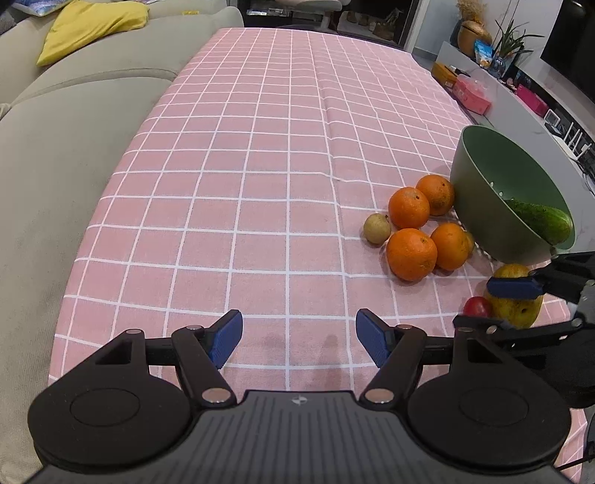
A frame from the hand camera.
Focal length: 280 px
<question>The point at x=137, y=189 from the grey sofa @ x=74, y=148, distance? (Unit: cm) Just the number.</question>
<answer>18.2</answer>
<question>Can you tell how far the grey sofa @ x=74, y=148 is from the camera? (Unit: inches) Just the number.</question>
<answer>11.4</answer>
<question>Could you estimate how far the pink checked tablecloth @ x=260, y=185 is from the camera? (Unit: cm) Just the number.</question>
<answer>27.4</answer>
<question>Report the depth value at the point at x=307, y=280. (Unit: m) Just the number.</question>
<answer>0.225</answer>
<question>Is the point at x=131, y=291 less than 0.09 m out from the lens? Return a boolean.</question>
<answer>false</answer>
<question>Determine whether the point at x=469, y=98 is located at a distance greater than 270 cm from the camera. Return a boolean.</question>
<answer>false</answer>
